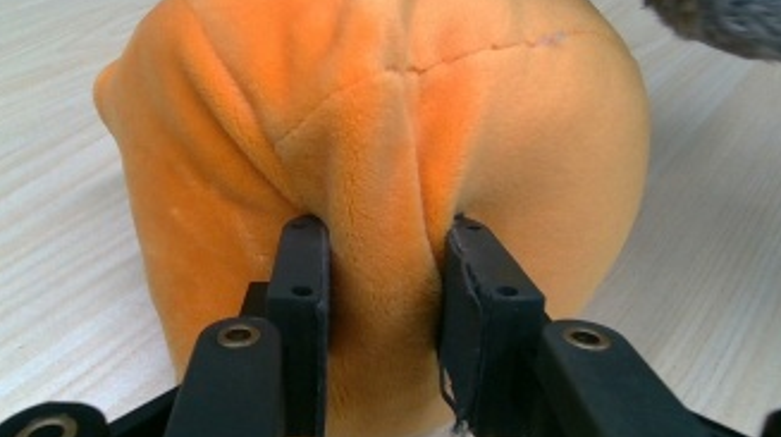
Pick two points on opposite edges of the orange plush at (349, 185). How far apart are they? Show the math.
Real size ≈ 12.8 cm
Edge pixels: (143, 245), (645, 101)
Size in pixels = √((645 - 143)² + (245 - 101)²) = 522 px
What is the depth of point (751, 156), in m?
0.238
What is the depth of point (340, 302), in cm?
9.5
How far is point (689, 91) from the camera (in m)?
0.269
